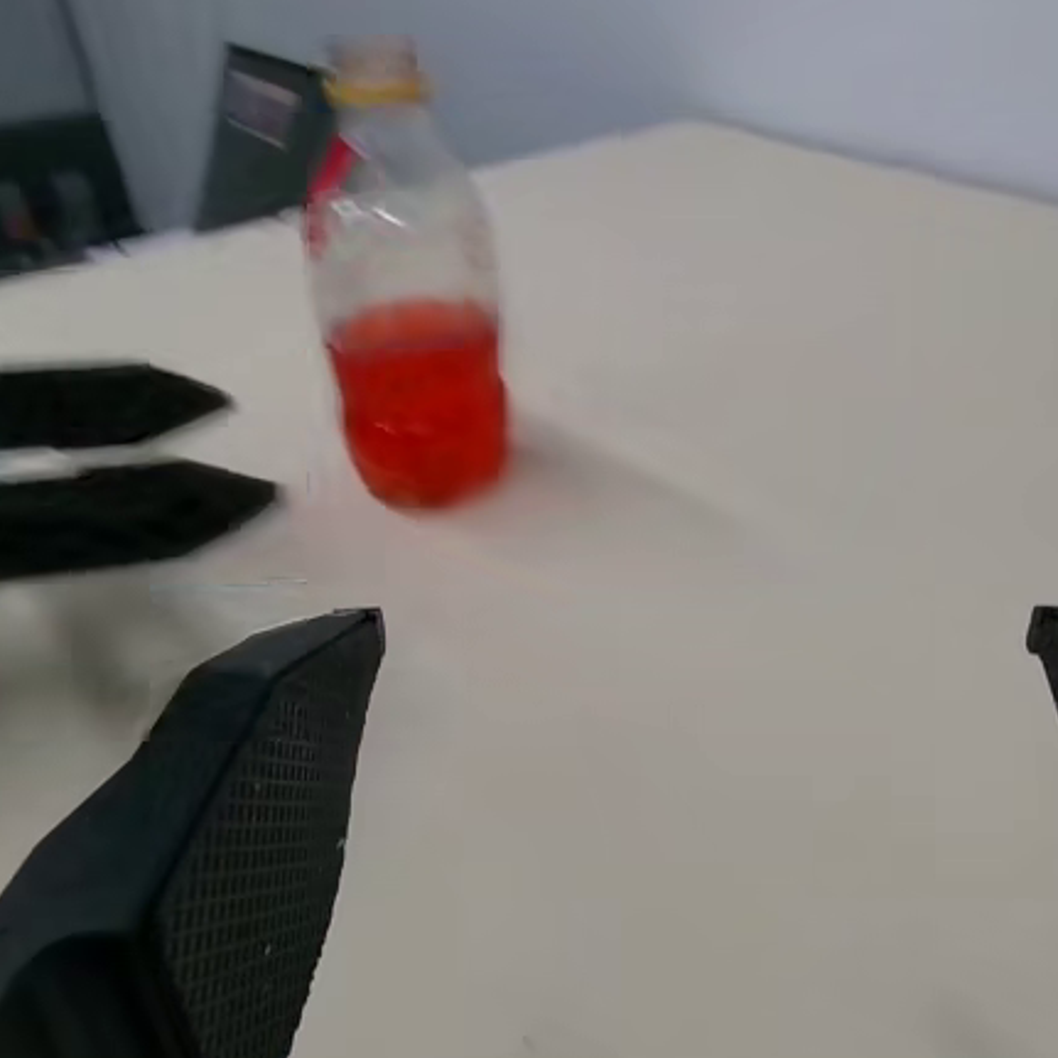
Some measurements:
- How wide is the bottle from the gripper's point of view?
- Roughly 2.5 in
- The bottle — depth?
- Roughly 12.6 in
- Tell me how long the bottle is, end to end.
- Roughly 6.2 in
